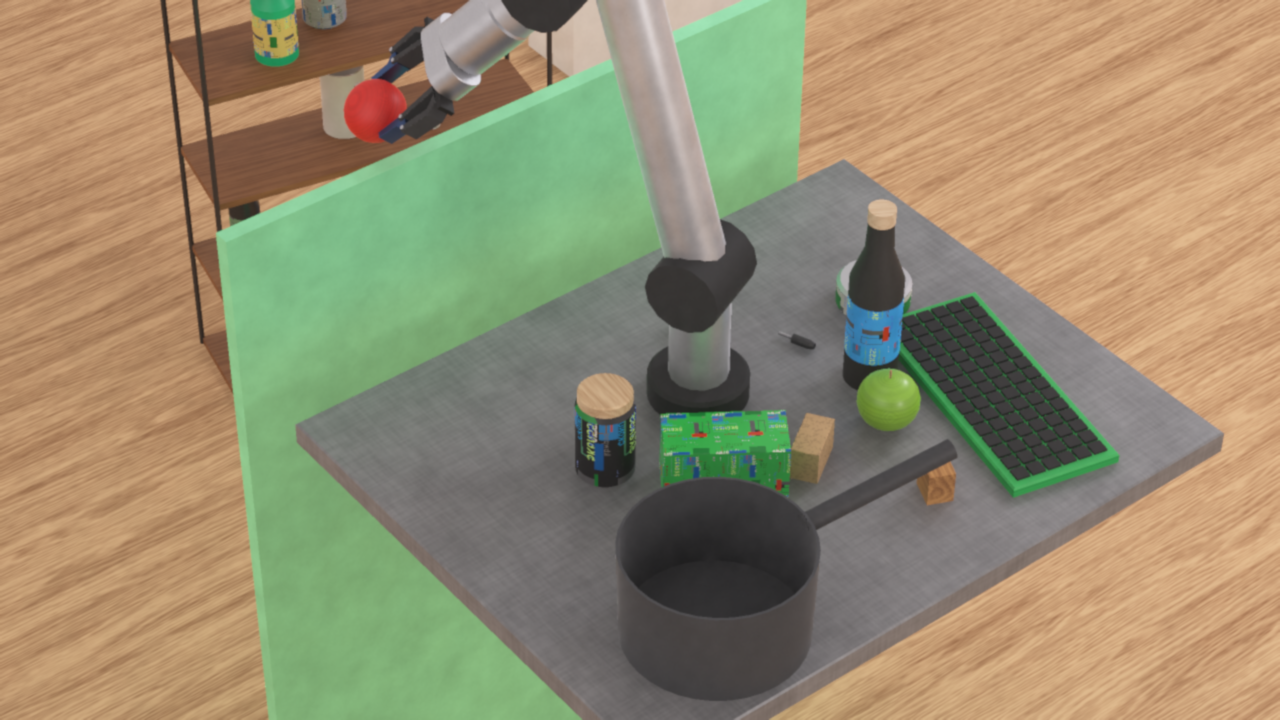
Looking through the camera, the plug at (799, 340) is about 3.3 m away.
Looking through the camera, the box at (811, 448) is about 3.1 m away.
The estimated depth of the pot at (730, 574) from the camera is 3.0 m.
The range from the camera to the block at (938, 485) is 3.1 m.
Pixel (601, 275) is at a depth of 3.5 m.
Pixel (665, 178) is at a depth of 3.0 m.
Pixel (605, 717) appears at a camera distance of 2.9 m.
